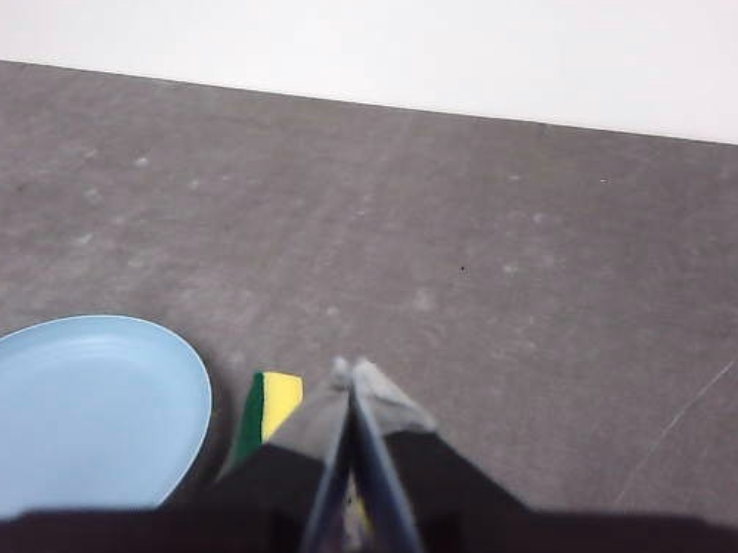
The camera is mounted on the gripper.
How far from the point at (x=613, y=223) is the point at (x=505, y=453)?
1) 14.9 cm
2) 29.1 cm

2

How far from the point at (x=45, y=450) is the point at (x=37, y=456)?

0.5 cm.

How far from the point at (x=589, y=71) is the point at (x=530, y=124)?
1) 16.3 cm
2) 8.6 cm
3) 31.0 cm
4) 4.5 cm

2

quick check: the point at (x=167, y=395) or the point at (x=530, y=124) closer to cam?
1) the point at (x=167, y=395)
2) the point at (x=530, y=124)

1

the depth at the point at (x=613, y=223)?
1) 63.1 cm
2) 20.7 cm
3) 36.2 cm
4) 11.9 cm

1

